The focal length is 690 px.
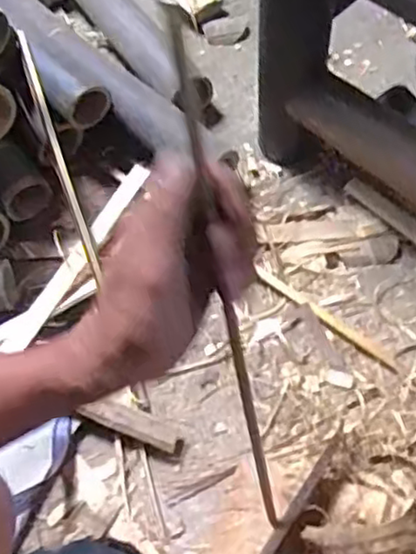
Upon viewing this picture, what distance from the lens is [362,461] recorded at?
65.5 centimetres

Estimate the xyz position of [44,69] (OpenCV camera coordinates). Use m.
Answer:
(-0.191, -0.241, 0.780)

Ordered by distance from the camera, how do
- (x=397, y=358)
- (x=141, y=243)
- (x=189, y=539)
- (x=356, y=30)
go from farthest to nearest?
1. (x=356, y=30)
2. (x=397, y=358)
3. (x=189, y=539)
4. (x=141, y=243)

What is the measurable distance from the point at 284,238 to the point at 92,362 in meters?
0.445

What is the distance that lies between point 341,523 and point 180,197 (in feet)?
1.193

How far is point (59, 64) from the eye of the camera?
0.812 meters

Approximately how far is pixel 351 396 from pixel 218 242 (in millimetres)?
371

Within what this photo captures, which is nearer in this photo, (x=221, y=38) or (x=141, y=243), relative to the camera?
(x=141, y=243)

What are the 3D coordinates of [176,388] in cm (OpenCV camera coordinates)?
(-3.3, 11.4, 72.3)

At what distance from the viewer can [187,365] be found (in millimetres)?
732

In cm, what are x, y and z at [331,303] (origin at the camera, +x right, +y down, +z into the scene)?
(13.5, 2.8, 75.7)

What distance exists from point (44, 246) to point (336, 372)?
0.361 m

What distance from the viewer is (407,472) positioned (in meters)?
0.649

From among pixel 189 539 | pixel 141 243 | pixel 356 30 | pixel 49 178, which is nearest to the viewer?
pixel 141 243

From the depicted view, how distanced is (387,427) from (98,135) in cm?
46.5

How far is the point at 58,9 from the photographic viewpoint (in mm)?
988

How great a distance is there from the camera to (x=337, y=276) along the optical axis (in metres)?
0.770

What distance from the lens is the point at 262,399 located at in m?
0.704

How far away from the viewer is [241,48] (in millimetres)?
961

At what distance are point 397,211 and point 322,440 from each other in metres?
0.277

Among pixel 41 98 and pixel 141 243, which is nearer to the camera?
pixel 141 243

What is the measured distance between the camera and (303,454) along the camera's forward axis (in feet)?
2.217

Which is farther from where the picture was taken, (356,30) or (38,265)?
(356,30)
